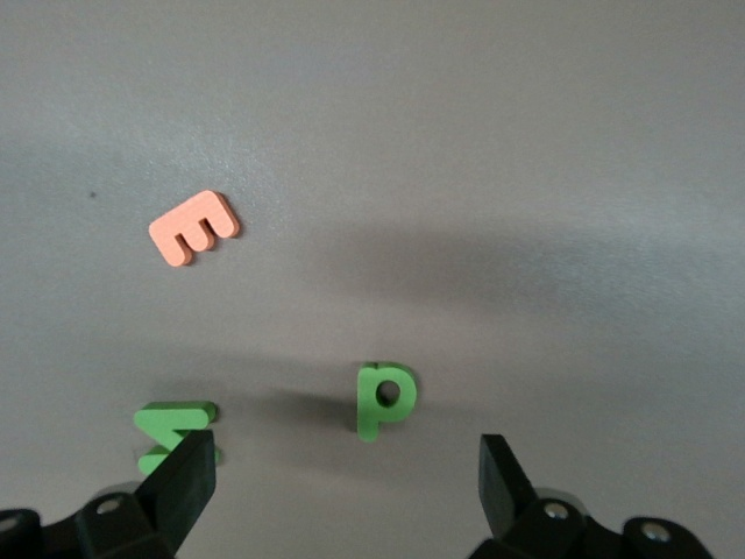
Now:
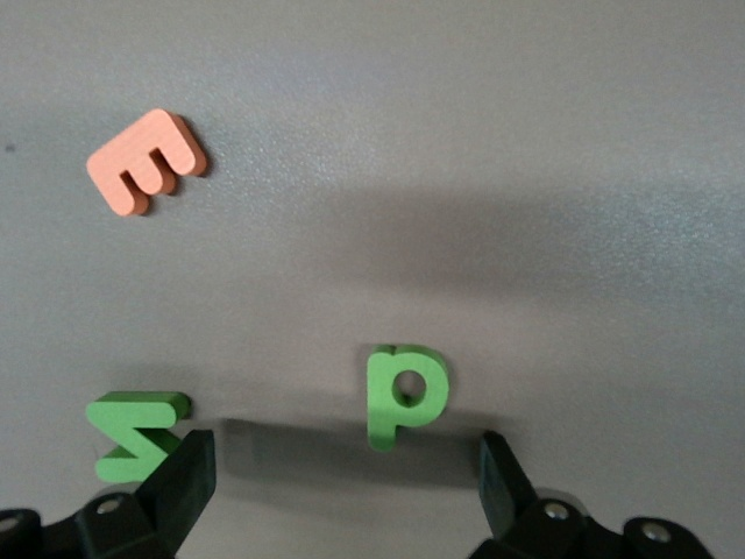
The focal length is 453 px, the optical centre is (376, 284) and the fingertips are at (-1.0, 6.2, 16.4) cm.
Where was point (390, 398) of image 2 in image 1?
[374, 401]
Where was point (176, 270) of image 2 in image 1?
[211, 307]
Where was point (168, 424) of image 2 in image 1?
[201, 426]
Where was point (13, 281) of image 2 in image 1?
[75, 314]
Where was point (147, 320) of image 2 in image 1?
[185, 345]
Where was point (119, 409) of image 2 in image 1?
[162, 415]
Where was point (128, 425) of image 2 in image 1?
[169, 428]
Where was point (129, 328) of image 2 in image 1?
[170, 352]
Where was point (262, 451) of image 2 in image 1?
[274, 446]
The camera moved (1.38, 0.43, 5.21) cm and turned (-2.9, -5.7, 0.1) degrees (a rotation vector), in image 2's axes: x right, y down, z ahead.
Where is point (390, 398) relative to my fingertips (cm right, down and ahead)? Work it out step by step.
In image 1: (374, 401)
Lens distortion: small
Corrected for the turn = (374, 401) rotated by (2.9, 5.7, -0.1) degrees = (419, 377)
Parallax in x = 419 - 390 = 29 px
Pixels from centre = 419 - 376 = 43 px
Depth = (focal length · move right - pixels from centre · move ahead) / parallax = (453 · 1.38 - 43 · 5.21) / 29 = (625.14 - 224.03) / 29 = 401.11 / 29 = 13.8 cm
Right of the camera = (x - centre x) · depth / focal length = (390 - 376) · 13.8 / 453 = 0.4 cm
Down from the camera = (y - centre y) · depth / focal length = (398 - 284) · 13.8 / 453 = 3.5 cm
Offset = (right, down, depth) - fingertips = (0.4, 3.5, 13.8) - (-1.0, 6.2, 16.4) = (1.4, -2.7, -2.6) cm
Would closing now pinch that exact spot? no
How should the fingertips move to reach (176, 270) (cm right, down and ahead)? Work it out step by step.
In image 1: (211, 307)
Lens distortion: small
Corrected for the turn = (211, 307) rotated by (2.9, 5.7, -0.1) degrees = (261, 284)
Parallax in x = 261 - 176 = 85 px
Pixels from centre = 261 - 376 = -115 px
Depth = (focal length · move right - pixels from centre · move ahead) / parallax = (453 · 1.38 - (-115) · 5.21) / 85 = (625.14 - (-599.15)) / 85 = 1224.29 / 85 = 14.4 cm
Right of the camera = (x - centre x) · depth / focal length = (176 - 376) · 14.4 / 453 = -6.4 cm
Down from the camera = (y - centre y) · depth / focal length = (270 - 284) · 14.4 / 453 = -0.4 cm
Offset = (right, down, depth) - fingertips = (-6.4, -0.4, 14.4) - (-1.0, 6.2, 16.4) = (-5.4, -6.6, -2.0) cm
Would closing now pinch that exact spot? no
